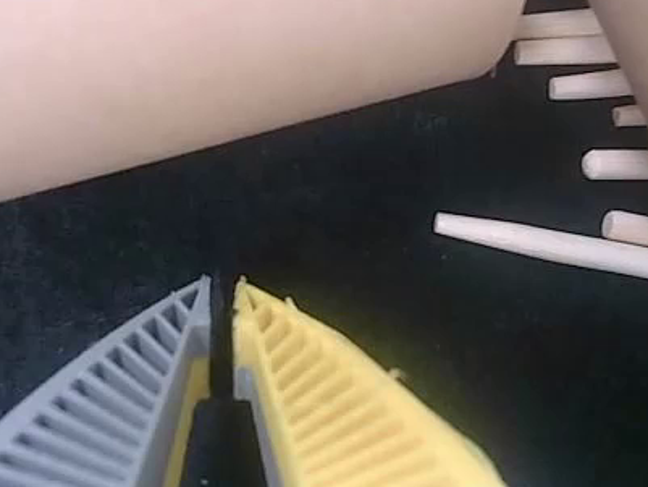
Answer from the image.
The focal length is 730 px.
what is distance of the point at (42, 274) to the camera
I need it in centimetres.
It's roughly 14.4 centimetres from the lens.
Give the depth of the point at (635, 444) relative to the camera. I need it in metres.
Close to 0.145 metres.
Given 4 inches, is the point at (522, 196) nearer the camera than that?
no
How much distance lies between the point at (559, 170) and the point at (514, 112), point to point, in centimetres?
Best guess: 1.4 centimetres.
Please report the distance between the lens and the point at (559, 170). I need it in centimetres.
It's 14.7 centimetres away.
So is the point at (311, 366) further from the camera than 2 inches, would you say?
yes
